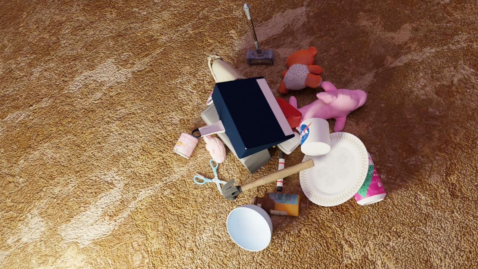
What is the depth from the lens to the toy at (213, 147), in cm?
120.1
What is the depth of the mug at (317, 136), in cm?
111.1
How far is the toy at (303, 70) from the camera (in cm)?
122.1
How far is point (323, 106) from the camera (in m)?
1.083
